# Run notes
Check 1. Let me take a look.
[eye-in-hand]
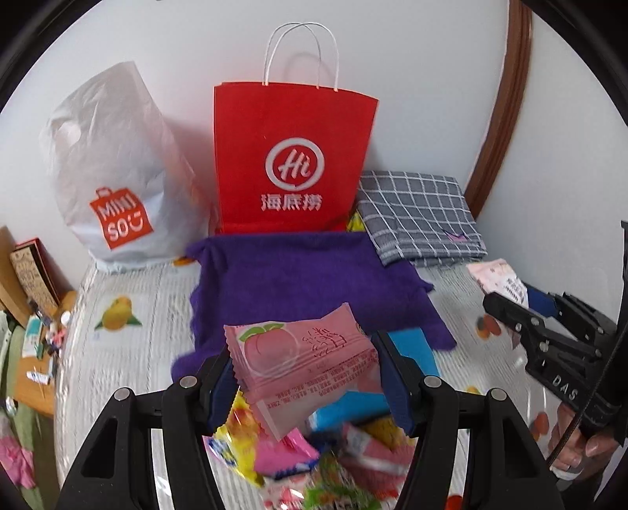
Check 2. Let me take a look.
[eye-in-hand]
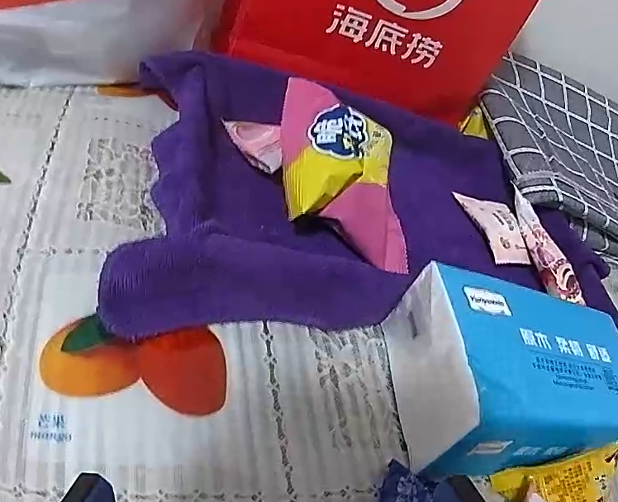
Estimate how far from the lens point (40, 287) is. 21.2cm.
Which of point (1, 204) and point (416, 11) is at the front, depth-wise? Point (1, 204).
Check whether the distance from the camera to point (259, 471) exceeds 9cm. Yes.
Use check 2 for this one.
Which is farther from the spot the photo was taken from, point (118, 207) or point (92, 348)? Point (118, 207).
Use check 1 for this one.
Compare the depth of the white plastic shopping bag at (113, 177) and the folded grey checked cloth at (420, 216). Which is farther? The folded grey checked cloth.
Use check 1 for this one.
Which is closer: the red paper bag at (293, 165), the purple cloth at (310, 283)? The red paper bag.
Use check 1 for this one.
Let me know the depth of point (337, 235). 41.8cm.
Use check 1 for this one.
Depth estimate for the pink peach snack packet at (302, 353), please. 9.8cm.
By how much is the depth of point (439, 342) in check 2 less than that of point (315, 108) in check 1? 4.0cm.
